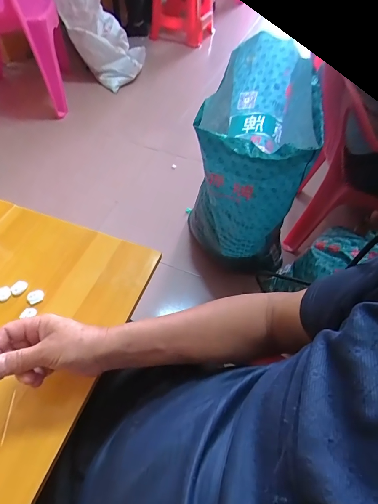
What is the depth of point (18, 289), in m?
0.473
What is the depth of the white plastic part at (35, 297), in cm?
47.4
